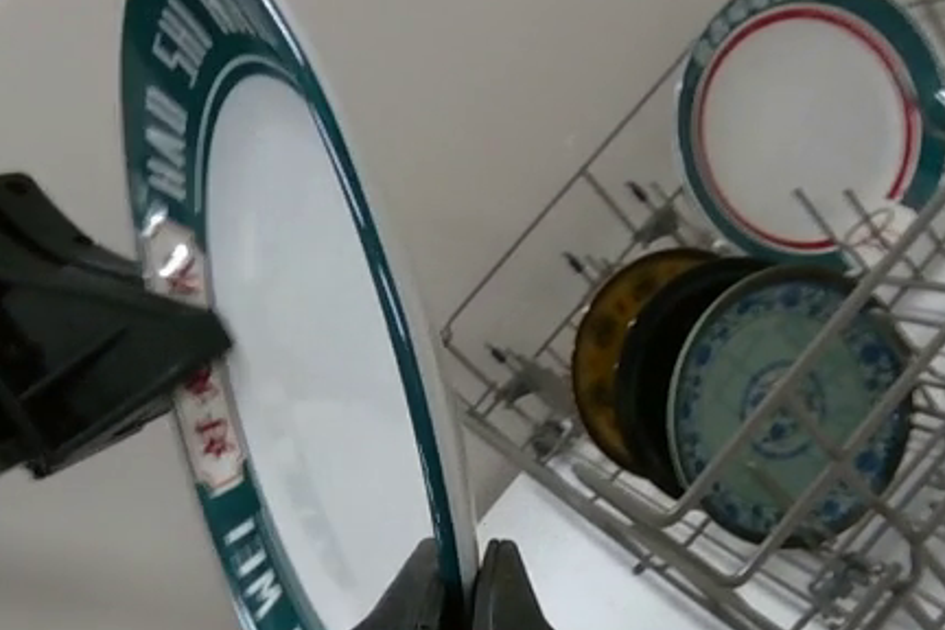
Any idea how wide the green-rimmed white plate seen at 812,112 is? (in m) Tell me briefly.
Measured across, the green-rimmed white plate seen at 812,112 comes to 0.187 metres.
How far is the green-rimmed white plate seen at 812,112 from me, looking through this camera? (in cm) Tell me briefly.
The range from the camera to the green-rimmed white plate seen at 812,112 is 58.1 centimetres.
